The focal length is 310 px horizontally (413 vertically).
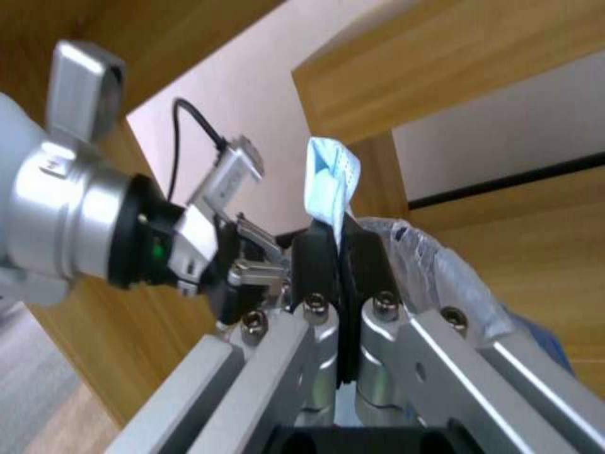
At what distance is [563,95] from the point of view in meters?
0.699

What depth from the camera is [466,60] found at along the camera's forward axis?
303 millimetres

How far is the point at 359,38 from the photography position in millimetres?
317

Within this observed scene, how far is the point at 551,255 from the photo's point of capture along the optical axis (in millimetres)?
563

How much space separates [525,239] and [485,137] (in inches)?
9.86

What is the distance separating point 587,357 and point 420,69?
397 millimetres

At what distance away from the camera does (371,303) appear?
3.81 inches

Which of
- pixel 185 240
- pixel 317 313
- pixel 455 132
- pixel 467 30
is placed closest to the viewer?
pixel 317 313

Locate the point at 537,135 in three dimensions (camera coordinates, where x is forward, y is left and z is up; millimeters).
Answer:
(745, -572, 170)

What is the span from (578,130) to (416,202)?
15.10 inches

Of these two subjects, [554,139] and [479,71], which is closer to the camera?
[479,71]

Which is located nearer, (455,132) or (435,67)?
(435,67)

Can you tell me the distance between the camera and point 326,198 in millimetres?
128

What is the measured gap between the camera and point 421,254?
16.2 cm

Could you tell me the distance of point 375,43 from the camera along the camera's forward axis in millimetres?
315

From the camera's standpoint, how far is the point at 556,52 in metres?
0.286

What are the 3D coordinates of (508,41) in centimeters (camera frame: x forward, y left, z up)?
(29.1, -19.6, 13.4)

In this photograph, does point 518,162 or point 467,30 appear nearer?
point 467,30

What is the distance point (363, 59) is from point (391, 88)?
0.038 meters

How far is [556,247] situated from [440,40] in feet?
1.520

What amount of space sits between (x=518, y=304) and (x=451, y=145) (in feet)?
1.270

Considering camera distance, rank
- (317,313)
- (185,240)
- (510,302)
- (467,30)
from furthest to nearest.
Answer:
(510,302) → (467,30) → (185,240) → (317,313)

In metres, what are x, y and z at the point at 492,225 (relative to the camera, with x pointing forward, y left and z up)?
(0.683, -0.421, 0.004)
